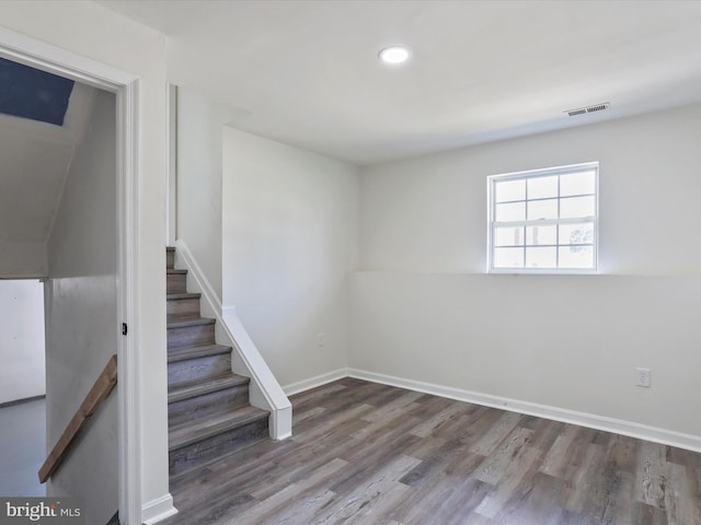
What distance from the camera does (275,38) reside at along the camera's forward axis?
2.10 m

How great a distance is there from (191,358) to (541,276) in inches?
113

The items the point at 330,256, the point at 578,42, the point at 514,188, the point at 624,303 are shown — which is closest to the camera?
the point at 578,42

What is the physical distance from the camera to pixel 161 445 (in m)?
2.06

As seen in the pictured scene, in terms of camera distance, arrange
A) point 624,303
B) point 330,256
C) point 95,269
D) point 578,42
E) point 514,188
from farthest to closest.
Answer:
point 330,256
point 514,188
point 624,303
point 95,269
point 578,42

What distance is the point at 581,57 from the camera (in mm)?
2264

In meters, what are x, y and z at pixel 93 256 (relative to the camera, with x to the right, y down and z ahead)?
(-1.63, -0.04, 2.60)

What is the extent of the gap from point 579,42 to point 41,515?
12.2ft

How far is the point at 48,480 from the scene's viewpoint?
142 inches

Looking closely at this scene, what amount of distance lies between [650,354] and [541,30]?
244 centimetres

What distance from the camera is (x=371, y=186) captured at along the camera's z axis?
4.76 meters

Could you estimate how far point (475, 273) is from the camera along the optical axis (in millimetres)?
3854

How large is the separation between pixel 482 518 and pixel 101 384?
2.14 m

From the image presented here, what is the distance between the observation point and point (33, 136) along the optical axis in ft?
8.97

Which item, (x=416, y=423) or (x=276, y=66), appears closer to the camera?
(x=276, y=66)

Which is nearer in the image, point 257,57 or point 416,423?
point 257,57

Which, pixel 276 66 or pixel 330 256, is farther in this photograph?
pixel 330 256

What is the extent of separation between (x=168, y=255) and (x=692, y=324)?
4201 millimetres

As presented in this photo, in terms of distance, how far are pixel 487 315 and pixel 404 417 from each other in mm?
1187

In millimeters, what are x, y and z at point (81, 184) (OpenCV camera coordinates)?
(-1867, -544, 2852)

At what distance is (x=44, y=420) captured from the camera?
561 centimetres

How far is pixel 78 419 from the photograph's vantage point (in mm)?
2545

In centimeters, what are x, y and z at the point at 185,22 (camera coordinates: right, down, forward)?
(-79, -115, 196)
